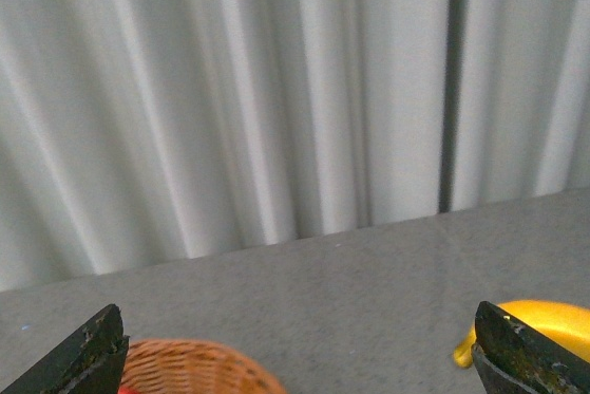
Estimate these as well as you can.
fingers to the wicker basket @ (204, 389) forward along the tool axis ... 5.9 in
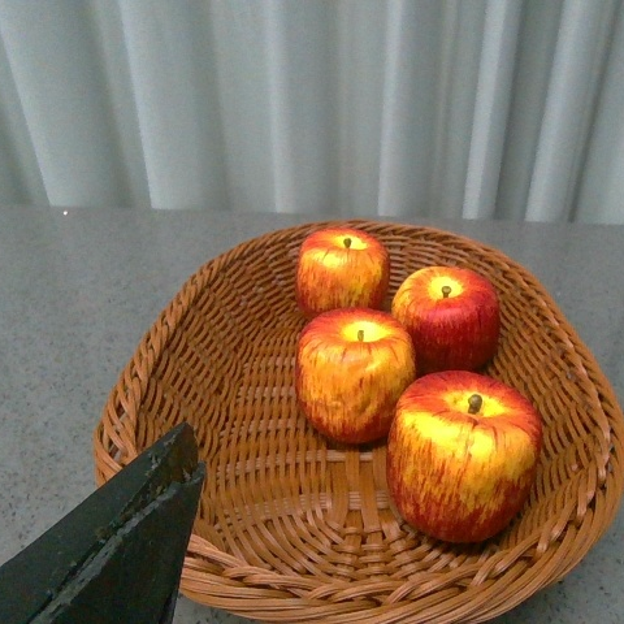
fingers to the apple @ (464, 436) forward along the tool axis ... 2.9 in
